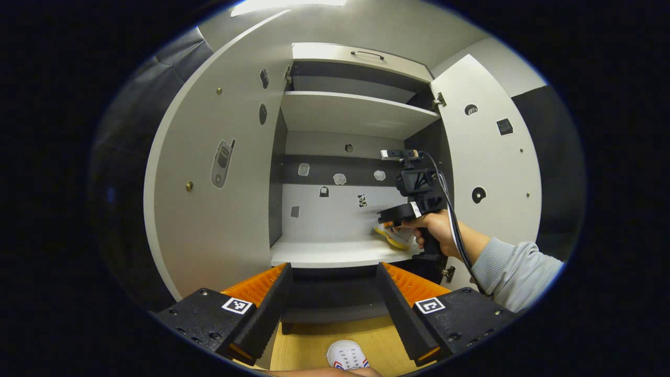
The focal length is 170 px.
Which is nearest the camera out of the shoe cabinet seen at (x=345, y=118) and the spot at pixel (x=479, y=186)? Reply in plain English.
Answer: Between the shoe cabinet seen at (x=345, y=118) and the spot at pixel (x=479, y=186), the lens is nearest to the spot at pixel (x=479, y=186).
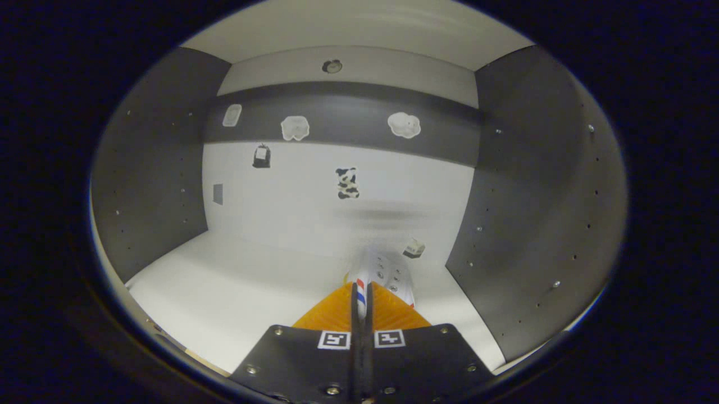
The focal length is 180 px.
Which is nearest the camera out of the shelf seen at (x=236, y=280) and the spot at pixel (x=466, y=203)? Reply in plain English.
Answer: Between the shelf seen at (x=236, y=280) and the spot at pixel (x=466, y=203), the lens is nearest to the shelf seen at (x=236, y=280).
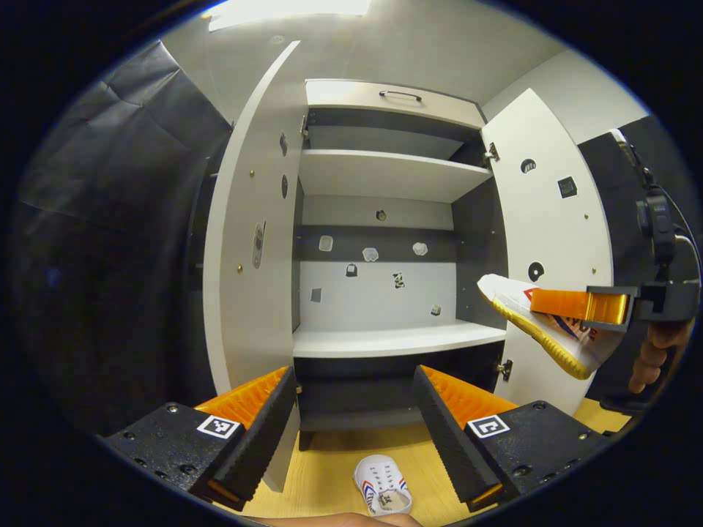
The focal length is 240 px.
Which is nearest the camera out of the spot at pixel (x=330, y=137) and the spot at pixel (x=406, y=222)? Reply in plain English.
Answer: Between the spot at pixel (x=330, y=137) and the spot at pixel (x=406, y=222), the lens is nearest to the spot at pixel (x=330, y=137).
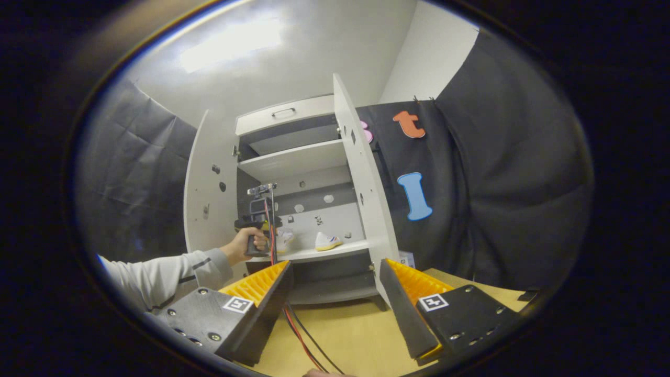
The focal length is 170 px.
Which is nearest the camera out of the spot at pixel (x=473, y=200) and the cabinet seen at (x=293, y=157)? Reply in plain English.
Answer: Between the spot at pixel (x=473, y=200) and the cabinet seen at (x=293, y=157), the lens is nearest to the cabinet seen at (x=293, y=157).
